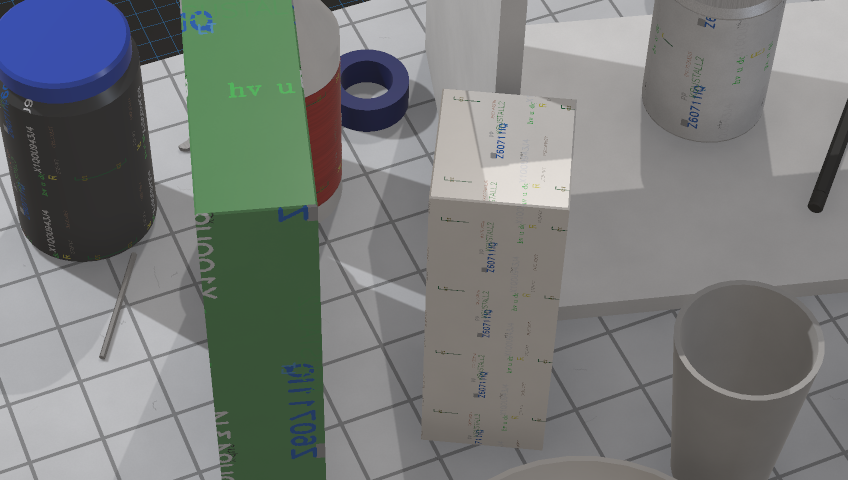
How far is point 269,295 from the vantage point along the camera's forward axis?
35.35 inches

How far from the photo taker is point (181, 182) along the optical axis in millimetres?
1227

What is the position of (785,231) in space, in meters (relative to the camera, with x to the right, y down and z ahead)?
(0.209, -0.005, 1.195)

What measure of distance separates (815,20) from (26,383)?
0.542 meters

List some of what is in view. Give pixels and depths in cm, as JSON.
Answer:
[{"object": "box", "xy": [495, 265], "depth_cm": 99.3}, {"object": "jar", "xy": [75, 128], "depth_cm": 109.5}]

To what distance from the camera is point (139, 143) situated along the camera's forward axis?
1.140 meters

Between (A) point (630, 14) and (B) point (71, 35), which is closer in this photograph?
(B) point (71, 35)

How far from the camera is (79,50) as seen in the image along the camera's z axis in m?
1.090

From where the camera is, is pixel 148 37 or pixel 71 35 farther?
pixel 148 37

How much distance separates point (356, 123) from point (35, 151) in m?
0.219

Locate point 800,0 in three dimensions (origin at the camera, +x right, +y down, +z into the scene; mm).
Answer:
(243, -155, 1337)

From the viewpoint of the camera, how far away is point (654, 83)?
4.016 feet

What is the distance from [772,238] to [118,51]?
0.388 metres

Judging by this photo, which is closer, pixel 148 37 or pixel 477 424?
pixel 477 424

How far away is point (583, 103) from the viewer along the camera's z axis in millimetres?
1257

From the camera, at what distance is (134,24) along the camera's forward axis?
8.420ft

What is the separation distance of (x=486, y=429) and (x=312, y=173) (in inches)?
10.88

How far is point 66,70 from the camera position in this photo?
1081mm
